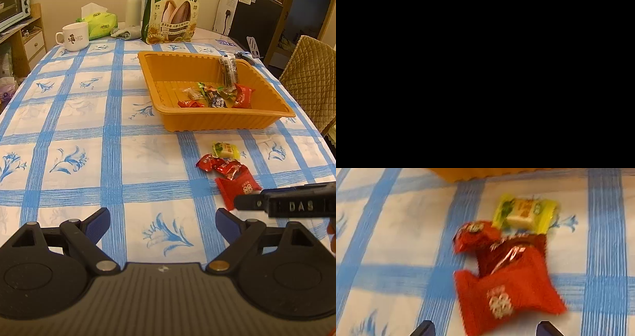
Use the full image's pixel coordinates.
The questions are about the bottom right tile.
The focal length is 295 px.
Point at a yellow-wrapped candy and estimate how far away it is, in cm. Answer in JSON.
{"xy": [524, 215], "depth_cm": 21.7}
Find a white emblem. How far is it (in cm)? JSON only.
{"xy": [505, 301], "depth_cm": 17.6}
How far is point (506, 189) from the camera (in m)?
0.252
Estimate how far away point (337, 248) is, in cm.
30.6
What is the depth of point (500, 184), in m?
0.257
